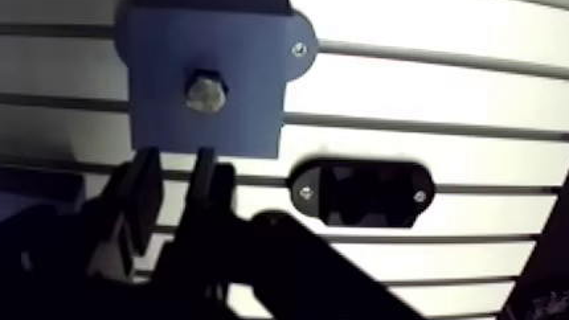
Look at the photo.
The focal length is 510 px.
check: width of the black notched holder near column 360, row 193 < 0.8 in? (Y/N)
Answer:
N
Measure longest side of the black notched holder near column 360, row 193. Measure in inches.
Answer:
about 4.1 in
